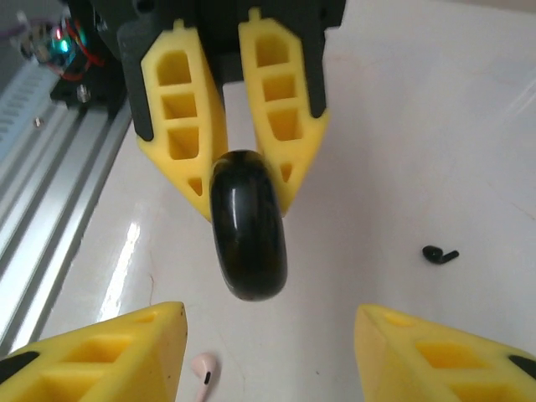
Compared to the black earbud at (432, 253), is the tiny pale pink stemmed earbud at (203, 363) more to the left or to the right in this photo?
left
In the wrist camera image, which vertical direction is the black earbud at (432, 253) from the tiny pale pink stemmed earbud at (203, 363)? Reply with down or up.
up
